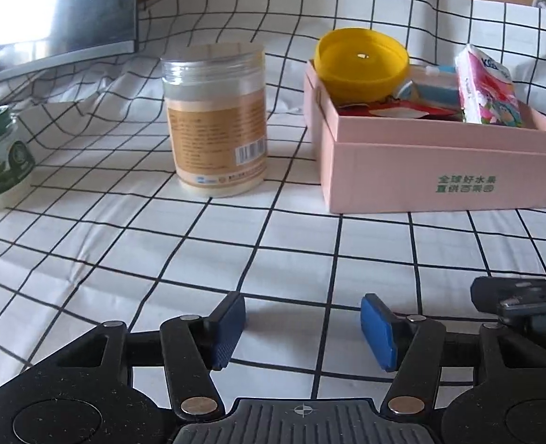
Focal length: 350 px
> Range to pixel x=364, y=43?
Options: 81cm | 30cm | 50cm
30cm
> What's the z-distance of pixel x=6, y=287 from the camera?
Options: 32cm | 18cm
18cm
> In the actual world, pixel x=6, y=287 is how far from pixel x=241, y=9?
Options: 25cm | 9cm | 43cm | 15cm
43cm
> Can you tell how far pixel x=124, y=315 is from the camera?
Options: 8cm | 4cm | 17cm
17cm
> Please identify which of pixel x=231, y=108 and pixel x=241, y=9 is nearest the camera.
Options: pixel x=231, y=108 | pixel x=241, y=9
pixel x=231, y=108
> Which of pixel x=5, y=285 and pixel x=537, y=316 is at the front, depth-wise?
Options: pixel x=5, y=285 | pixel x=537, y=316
pixel x=537, y=316
